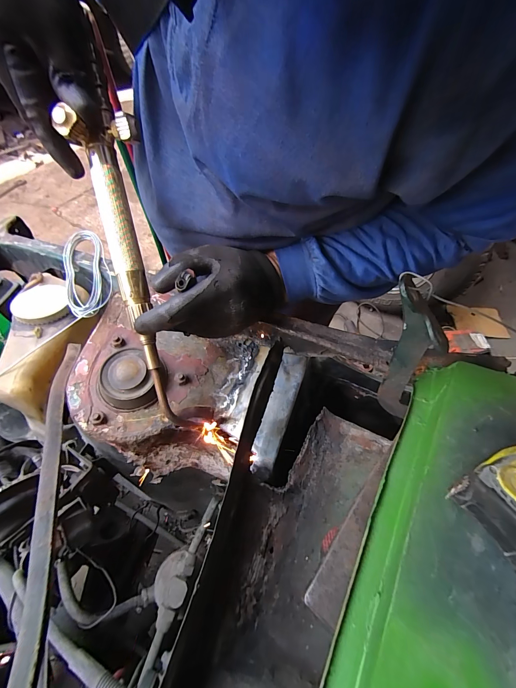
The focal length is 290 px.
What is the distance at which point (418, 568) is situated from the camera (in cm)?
17.9

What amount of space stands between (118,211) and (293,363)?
0.27 metres

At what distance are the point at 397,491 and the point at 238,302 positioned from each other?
0.21 meters

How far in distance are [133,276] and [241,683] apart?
1.153ft

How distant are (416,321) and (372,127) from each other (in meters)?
0.14

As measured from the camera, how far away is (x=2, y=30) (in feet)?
0.72

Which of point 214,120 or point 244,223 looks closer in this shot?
point 214,120

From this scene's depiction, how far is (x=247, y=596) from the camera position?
0.26 meters

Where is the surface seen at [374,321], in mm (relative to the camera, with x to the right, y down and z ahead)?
(625, -120, 1553)

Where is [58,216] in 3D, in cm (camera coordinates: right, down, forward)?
(-151.4, -97.2, 220.0)

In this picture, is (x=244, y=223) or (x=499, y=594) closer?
(x=499, y=594)

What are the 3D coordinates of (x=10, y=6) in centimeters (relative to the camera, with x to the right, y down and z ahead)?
(-18.6, -25.4, 21.8)

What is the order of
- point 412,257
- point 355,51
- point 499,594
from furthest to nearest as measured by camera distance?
1. point 412,257
2. point 499,594
3. point 355,51

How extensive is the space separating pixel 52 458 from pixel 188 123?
315 millimetres

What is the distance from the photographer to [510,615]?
0.16 m

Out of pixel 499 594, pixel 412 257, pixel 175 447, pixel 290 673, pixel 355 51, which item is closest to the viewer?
pixel 355 51

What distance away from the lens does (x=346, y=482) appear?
1.129 feet

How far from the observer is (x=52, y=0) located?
0.23 meters

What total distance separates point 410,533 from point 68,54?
451mm

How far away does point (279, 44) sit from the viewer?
0.505 feet

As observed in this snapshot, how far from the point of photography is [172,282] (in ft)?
0.90

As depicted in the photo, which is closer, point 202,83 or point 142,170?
point 202,83

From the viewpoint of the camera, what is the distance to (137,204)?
225.0cm
